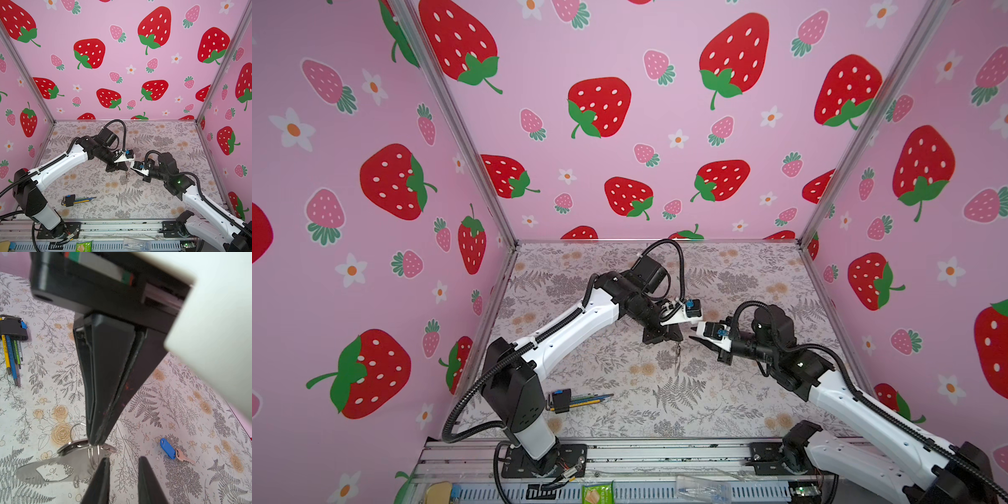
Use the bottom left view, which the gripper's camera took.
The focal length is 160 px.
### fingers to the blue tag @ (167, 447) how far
29.6 centimetres

